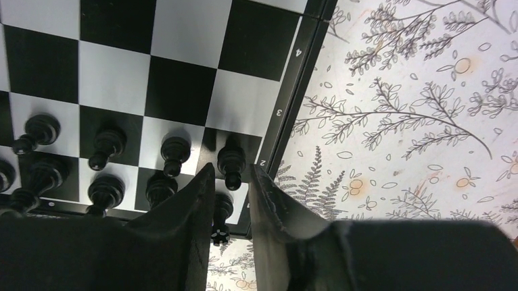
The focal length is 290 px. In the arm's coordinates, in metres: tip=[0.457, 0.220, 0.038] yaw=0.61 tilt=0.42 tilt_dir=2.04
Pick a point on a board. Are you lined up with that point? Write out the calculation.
Board: pixel (156, 50)
Spot straight below the gripper: (231, 160)
Offset right in the image ≈ -0.034 m
Offset up in the image ≈ 0.057 m
Image right, in the arm's axes = (cos(yaw), sin(yaw)) = (cos(0.61), sin(0.61)) = (0.820, 0.573)
Image up, in the arm's axes = (-sin(yaw), cos(yaw)) = (-0.573, 0.820)
Move = offset right · image right + offset up · image up = -0.034 · (0.820, 0.573) + 0.057 · (-0.573, 0.820) = (-0.061, 0.027) m
Target = tip + move = (0.457, 0.220) + (-0.061, 0.027) = (0.396, 0.247) m
Length of the move = √((-0.061)² + 0.027²) = 0.067 m
Lined up (within 0.02 m)? 0.067 ≥ 0.02, so no
